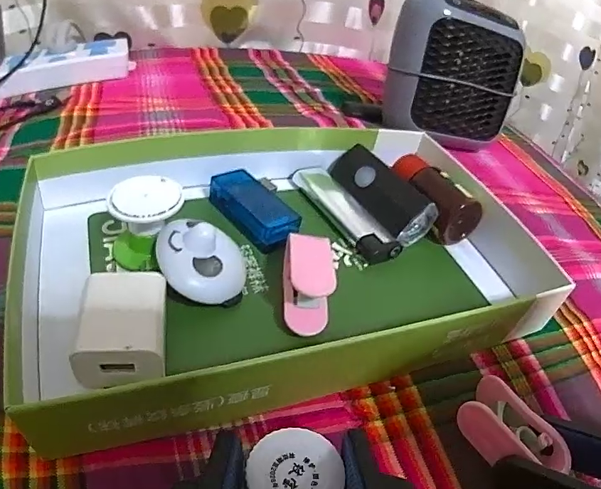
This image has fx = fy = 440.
Comparing the point at x=370, y=16 and the point at x=566, y=435, the more distant object is the point at x=370, y=16.
The depth of the point at x=345, y=223 is 0.226 metres.
The 3D distance between the point at x=348, y=234 and the point at x=342, y=158 comes to 0.058 metres.
The depth of the point at x=471, y=487 is 0.135 metres.
Measured from the camera, the point at x=342, y=158 is 0.259 metres away.
Looking through the camera, the point at x=589, y=462 is about 0.121 metres away.
The 3D distance between the point at x=589, y=462 and the point at x=370, y=16 comes to 0.556 metres.
From where the picture was taken, the point at x=348, y=234 is about 0.224 metres away.
